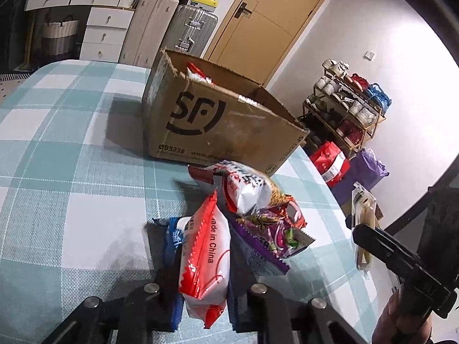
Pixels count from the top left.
Input: If a scanner swept across the photo starting from its left edge, which would it reach first, the purple packet at <271, 239> or the blue packet at <174, 237>?
Output: the blue packet
Input: If the purple packet at <271, 239> were nudged slightly to the right from the camera's view, would the purple packet at <271, 239> and the blue packet at <174, 237> end up further apart or closer together?
Output: further apart
